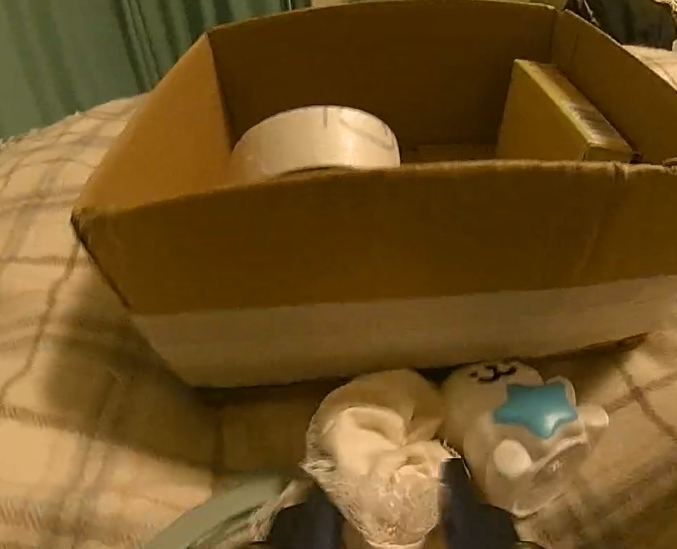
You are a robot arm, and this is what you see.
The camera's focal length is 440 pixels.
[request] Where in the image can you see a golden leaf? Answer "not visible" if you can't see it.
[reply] not visible
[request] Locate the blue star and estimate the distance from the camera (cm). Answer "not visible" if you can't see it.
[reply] (x=537, y=411), 12 cm
